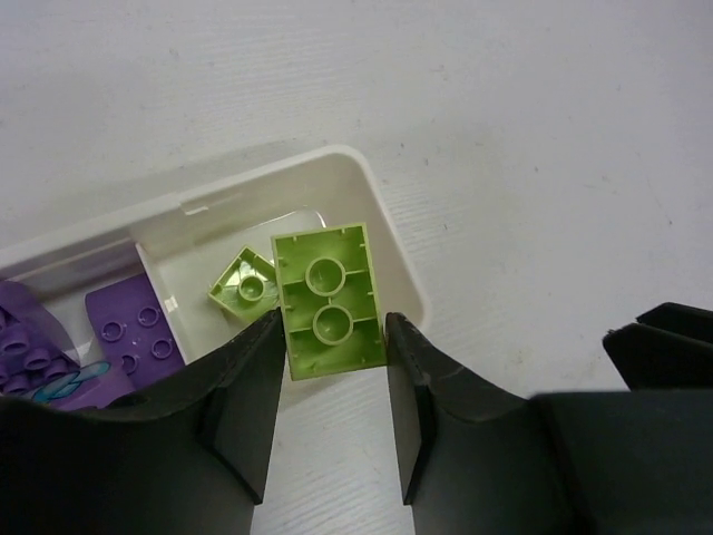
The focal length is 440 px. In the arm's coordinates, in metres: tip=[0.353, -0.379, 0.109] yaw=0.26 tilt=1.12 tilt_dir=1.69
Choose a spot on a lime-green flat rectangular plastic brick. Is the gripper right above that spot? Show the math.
Lime-green flat rectangular plastic brick: at (325, 292)
Spot straight below the gripper: (341, 321)
Offset right in the image: about -0.007 m
Offset up in the image: about 0.009 m
Image right, in the arm's axes = (cos(yaw), sin(yaw)) = (cos(0.26), sin(0.26)) = (0.966, 0.257)
Image up, in the arm's axes = (-sin(yaw), cos(yaw)) = (-0.257, 0.966)
Move = offset right * image right + offset up * image up = -0.007 * (0.966, 0.257) + 0.009 * (-0.257, 0.966) = (-0.009, 0.007) m
Target = tip + move = (0.353, -0.379) + (-0.009, 0.007) = (0.344, -0.372) m
Length of the move = sqrt((-0.009)^2 + 0.007^2) = 0.011 m
Lined up (within 0.02 m)? 0.011 < 0.02, so yes
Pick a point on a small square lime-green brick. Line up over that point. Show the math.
Small square lime-green brick: at (247, 284)
Spot straight below the gripper: (341, 321)
Offset right in the image: about -0.030 m
Offset up in the image: about 0.024 m
Image right, in the arm's axes = (cos(yaw), sin(yaw)) = (cos(0.26), sin(0.26)) = (0.966, 0.257)
Image up, in the arm's axes = (-sin(yaw), cos(yaw)) = (-0.257, 0.966)
Move = offset right * image right + offset up * image up = -0.030 * (0.966, 0.257) + 0.024 * (-0.257, 0.966) = (-0.035, 0.015) m
Target = tip + move = (0.353, -0.379) + (-0.035, 0.015) = (0.318, -0.364) m
Length of the move = sqrt((-0.035)^2 + 0.015^2) = 0.038 m
Lined up before moving (within 0.02 m)? 0.038 >= 0.02, so no
